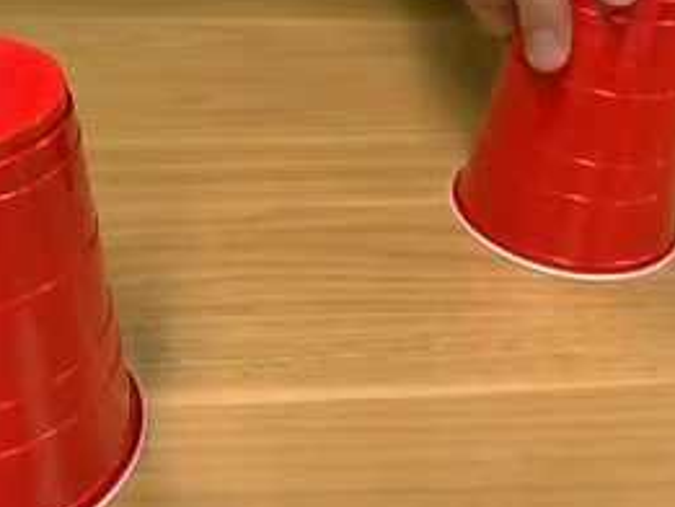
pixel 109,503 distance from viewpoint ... 28 centimetres.
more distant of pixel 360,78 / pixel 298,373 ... Pixel 360,78.
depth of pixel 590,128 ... 36 centimetres.
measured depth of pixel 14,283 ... 24 centimetres.
